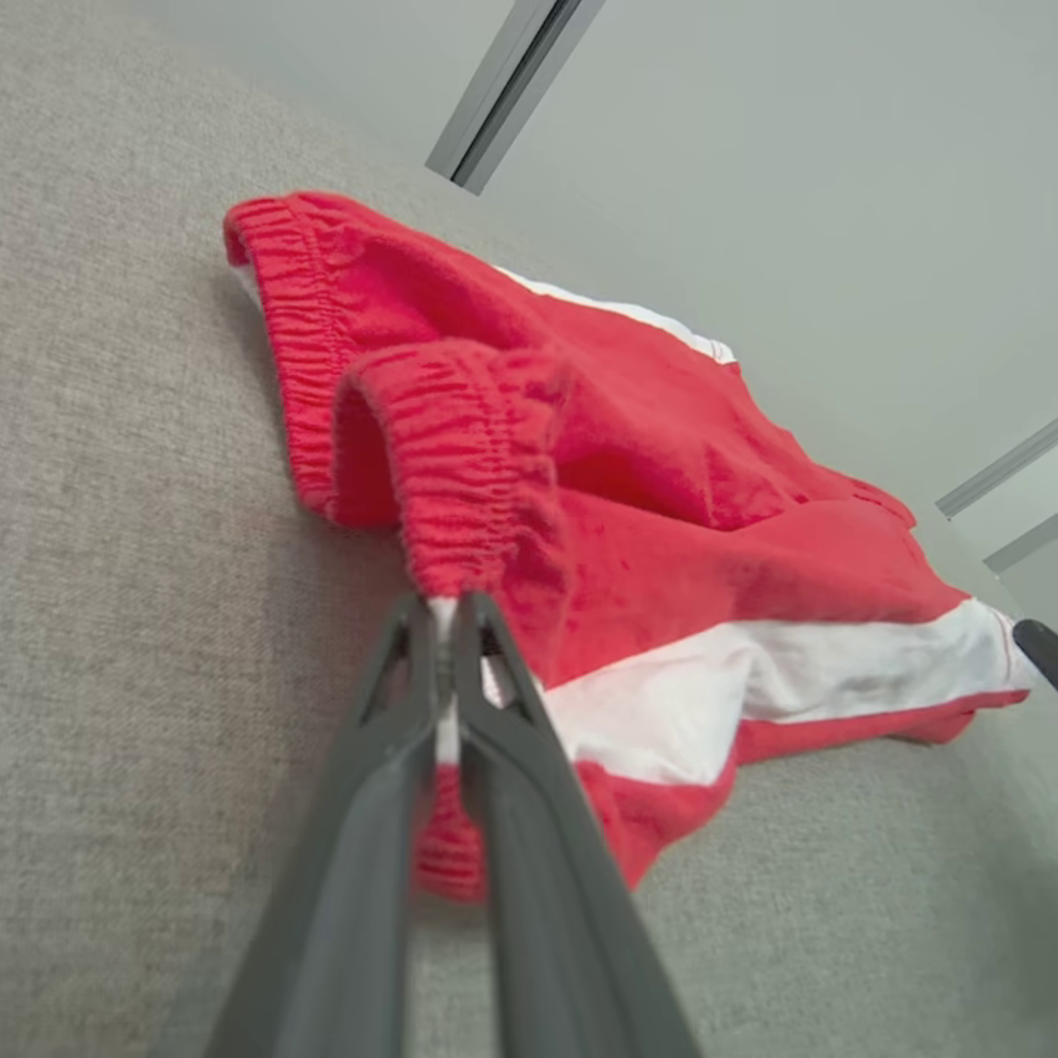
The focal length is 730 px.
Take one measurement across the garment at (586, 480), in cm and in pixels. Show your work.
Actual size ≈ 19.7 cm
Opposite edges: (344, 199), (816, 748)
Size in pixels = √((816 - 344)² + (748 - 199)²) = 724 px
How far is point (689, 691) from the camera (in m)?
0.16
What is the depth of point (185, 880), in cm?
10.7
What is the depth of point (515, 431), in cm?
11.7
